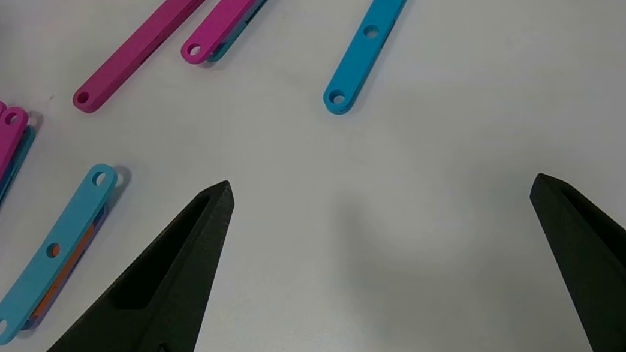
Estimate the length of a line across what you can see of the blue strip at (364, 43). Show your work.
True span ~ 1.9 cm
Endpoints: (353, 38), (379, 52)
Apparent span = sqrt((379 - 353)**2 + (52 - 38)**2) = 30 px
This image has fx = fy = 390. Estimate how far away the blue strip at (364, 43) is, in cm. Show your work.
Distance = focal length * true span / apparent span = 390 * 1.9 / 30 = 24.7 cm
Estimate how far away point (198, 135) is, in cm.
25.2
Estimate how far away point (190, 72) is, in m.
0.267
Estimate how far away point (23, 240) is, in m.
0.250
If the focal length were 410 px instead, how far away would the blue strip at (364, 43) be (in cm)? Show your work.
Distance = focal length * true span / apparent span = 410 * 1.9 / 30 = 26.0 cm
